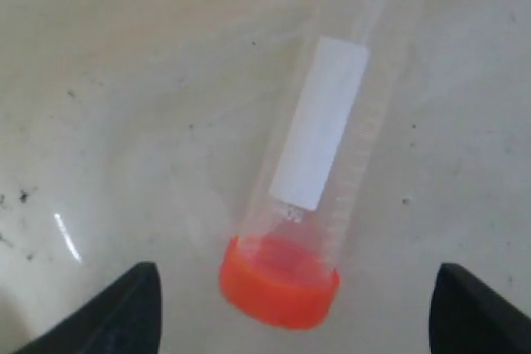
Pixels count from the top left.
If the photo is rotated 90 degrees clockwise, which ends up farther right: the orange-capped tube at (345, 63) or the orange-red cap at (280, 284)?

The orange-capped tube.

Reading the image line by line, starting at the top like a page of text, which of the orange-capped tube or the orange-red cap at (280, 284) comes later?

The orange-red cap.

